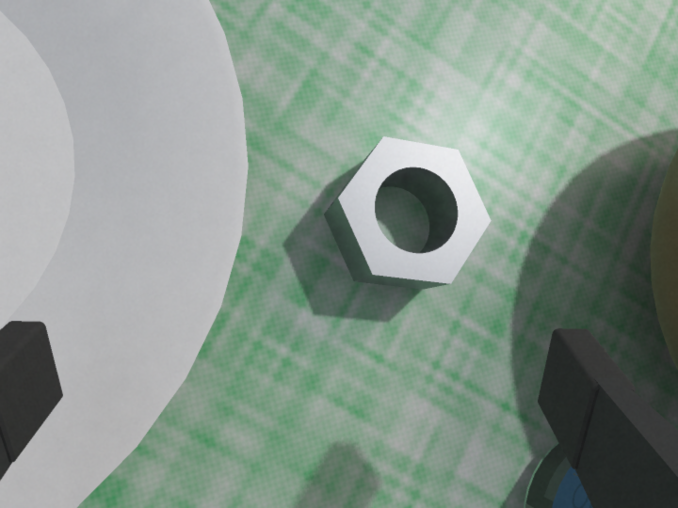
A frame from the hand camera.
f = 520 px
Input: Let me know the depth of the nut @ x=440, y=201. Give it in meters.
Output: Roughly 0.153 m.
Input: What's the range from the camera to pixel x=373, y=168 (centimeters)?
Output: Somewhere near 14.0 cm.
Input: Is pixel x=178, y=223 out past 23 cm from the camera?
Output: No
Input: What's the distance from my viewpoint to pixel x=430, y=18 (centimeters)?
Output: It's 17.4 cm away.
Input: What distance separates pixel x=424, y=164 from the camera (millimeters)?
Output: Maybe 144 mm.
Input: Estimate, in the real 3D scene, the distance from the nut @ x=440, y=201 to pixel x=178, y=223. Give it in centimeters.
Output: That's roughly 7.5 cm.
